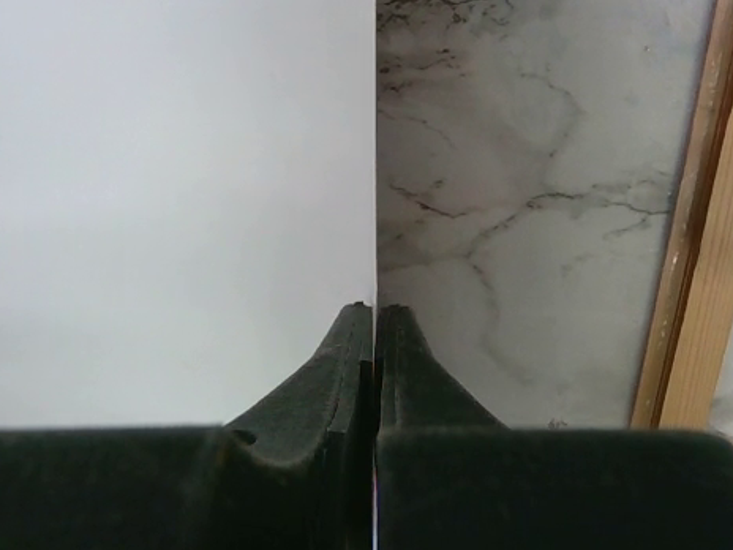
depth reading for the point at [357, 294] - 21.3 cm.
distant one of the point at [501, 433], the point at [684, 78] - The point at [684, 78].
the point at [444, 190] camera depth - 21.6 cm.
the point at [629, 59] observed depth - 17.9 cm.
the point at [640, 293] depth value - 20.7 cm.
